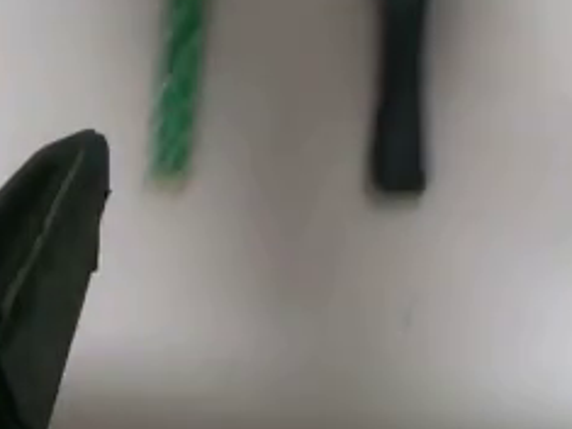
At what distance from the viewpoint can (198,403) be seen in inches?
11.40

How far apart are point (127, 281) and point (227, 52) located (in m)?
0.089

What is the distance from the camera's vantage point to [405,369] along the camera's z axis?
0.284m

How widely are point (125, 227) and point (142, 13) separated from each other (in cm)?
7.8

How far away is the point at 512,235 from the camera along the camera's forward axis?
0.924 ft

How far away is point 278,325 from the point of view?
287 millimetres

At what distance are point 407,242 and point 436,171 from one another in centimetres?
2.7

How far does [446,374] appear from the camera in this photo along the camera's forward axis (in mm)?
283

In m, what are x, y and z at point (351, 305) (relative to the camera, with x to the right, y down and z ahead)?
(0.024, 0.032, 0.285)

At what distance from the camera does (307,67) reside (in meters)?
0.289

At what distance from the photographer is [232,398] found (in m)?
0.289

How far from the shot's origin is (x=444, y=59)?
28.6 centimetres

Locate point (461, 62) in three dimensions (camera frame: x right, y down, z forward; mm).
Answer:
(64, -56, 286)

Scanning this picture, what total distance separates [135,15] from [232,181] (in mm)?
70

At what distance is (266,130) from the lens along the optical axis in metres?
0.288

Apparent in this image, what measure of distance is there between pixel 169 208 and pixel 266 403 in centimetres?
7.7

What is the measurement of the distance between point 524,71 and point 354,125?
0.215 feet

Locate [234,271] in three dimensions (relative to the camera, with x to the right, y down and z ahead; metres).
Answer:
(-0.018, 0.020, 0.288)
